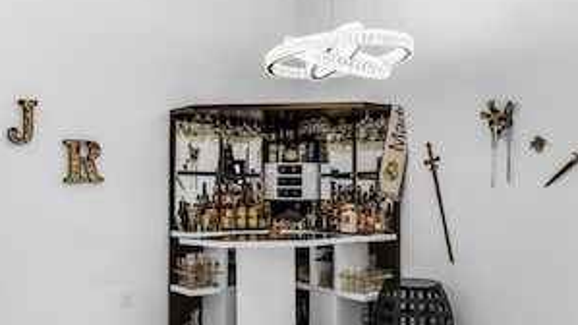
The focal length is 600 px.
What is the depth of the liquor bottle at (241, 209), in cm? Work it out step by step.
Edges: (241, 185), (241, 229)
True span: about 33.4 cm
Span in pixels = 229 - 185 = 44 px
Depth = focal length * true span / span in pixels = 600 * 33.4 / 44 = 455.5 cm
